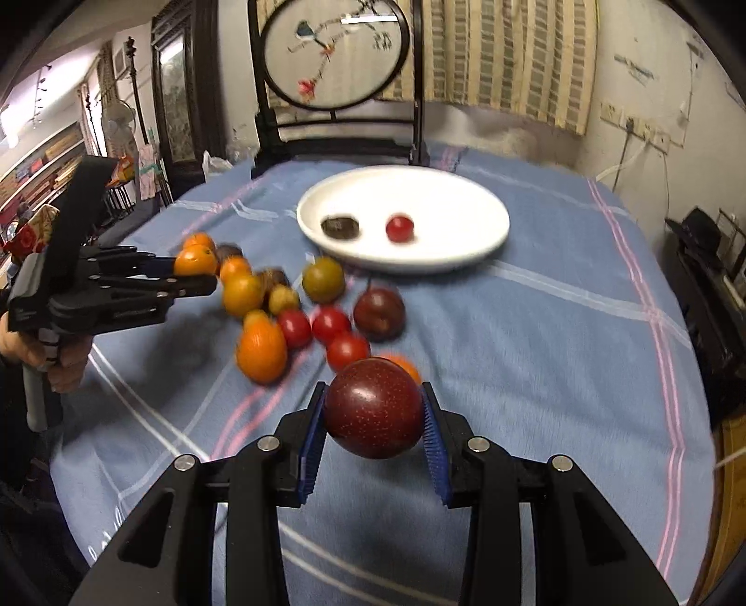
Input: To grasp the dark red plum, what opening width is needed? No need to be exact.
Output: approximately 4 cm
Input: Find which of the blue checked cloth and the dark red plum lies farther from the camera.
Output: the blue checked cloth
